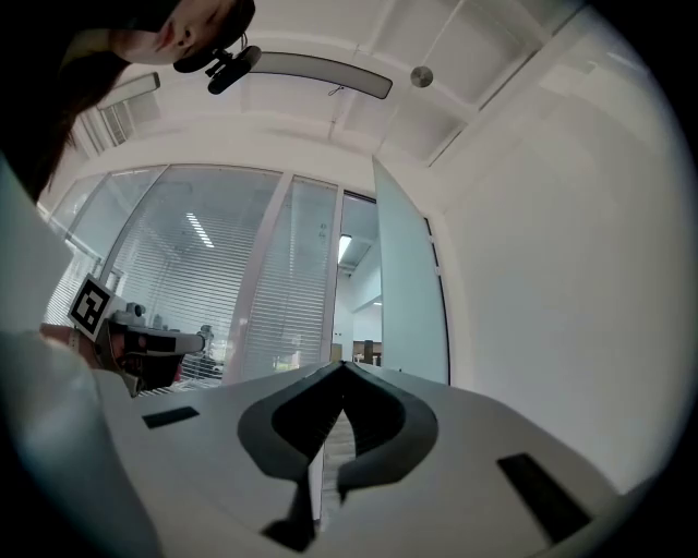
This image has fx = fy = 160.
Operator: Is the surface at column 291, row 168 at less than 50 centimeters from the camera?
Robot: no
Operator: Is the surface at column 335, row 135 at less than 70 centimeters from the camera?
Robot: no
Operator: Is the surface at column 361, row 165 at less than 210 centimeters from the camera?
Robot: yes
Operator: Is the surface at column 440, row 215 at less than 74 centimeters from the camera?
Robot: no
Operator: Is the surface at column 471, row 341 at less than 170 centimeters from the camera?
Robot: yes
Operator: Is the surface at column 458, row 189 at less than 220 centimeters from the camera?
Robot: yes
